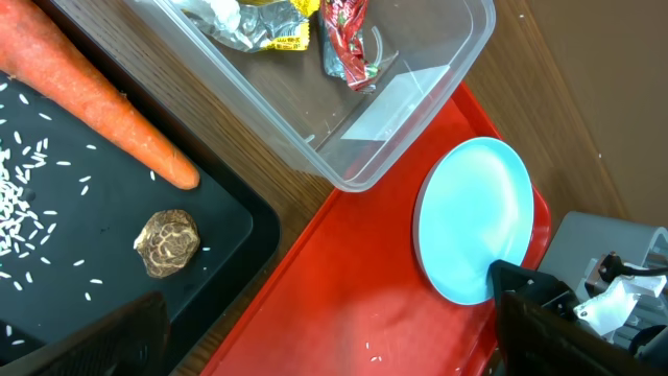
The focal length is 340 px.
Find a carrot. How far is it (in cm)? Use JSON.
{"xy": [43, 61], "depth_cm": 17.8}
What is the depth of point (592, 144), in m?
0.512
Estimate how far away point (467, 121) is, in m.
0.377
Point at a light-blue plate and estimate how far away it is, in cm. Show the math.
Location: (474, 207)
Edge pixels: (473, 139), (473, 304)
Apparent size = 304 - 139 = 165 px
Actual size ≈ 18.6 cm
Distance from the camera = focal length × actual size / apparent size = 340 × 18.6 / 165 = 38.3 cm
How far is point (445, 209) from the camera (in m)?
0.370
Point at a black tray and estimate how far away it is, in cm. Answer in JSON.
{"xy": [100, 218], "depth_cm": 22.4}
